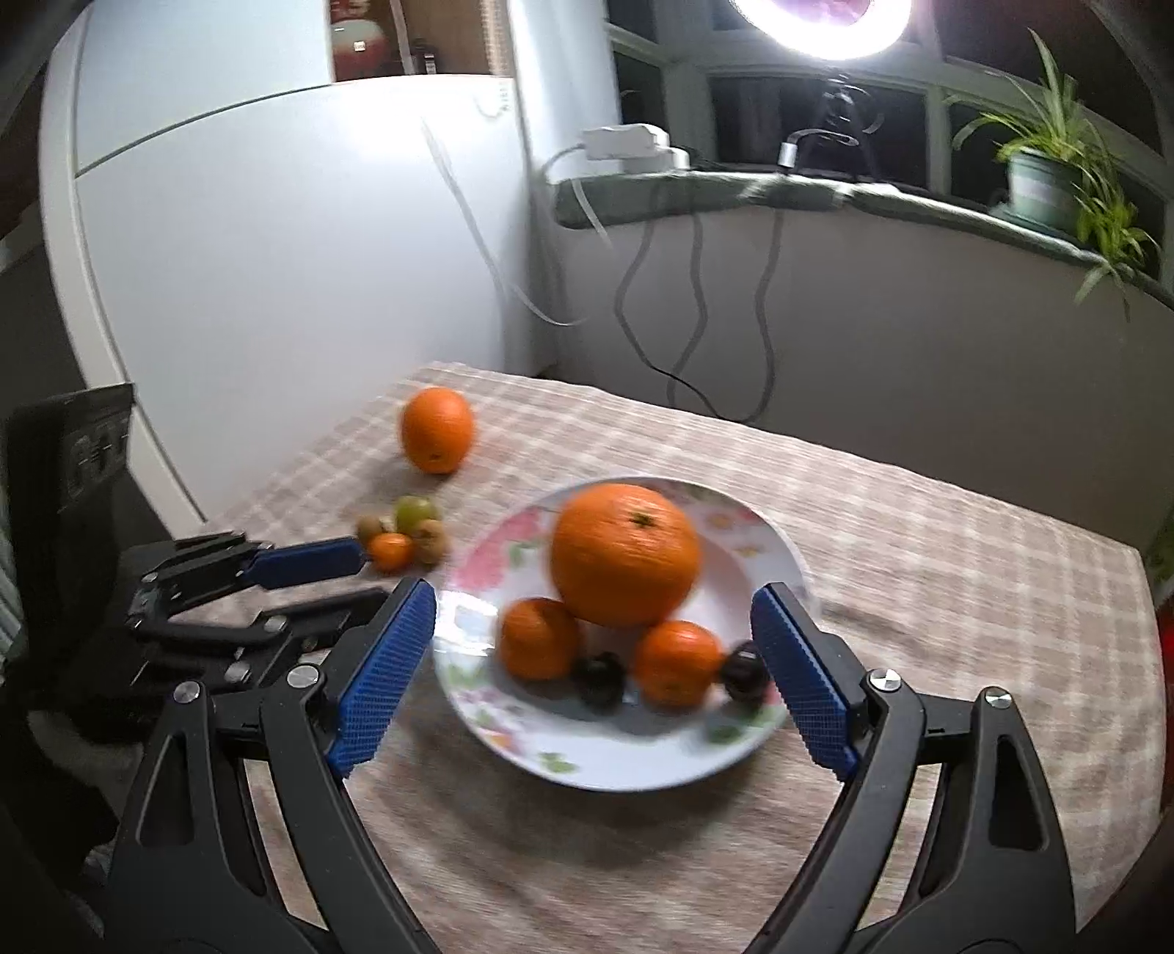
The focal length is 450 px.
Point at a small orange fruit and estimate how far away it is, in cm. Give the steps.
Location: (540, 641)
Endpoints: (499, 632), (580, 646)
Size in pixels = sqrt((580 - 499)^2 + (646 - 632)^2) = 82 px
Real size ≈ 3.5 cm
Distance = focal length * real size / size in pixels = 450 * 3.5 / 82 = 19.2 cm
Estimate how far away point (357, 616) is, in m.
0.146
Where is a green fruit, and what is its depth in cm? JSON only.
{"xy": [413, 511], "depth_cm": 28.4}
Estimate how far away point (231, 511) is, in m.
0.346
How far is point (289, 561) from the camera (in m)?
0.167
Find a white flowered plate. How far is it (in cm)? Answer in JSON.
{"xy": [629, 750], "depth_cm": 15.1}
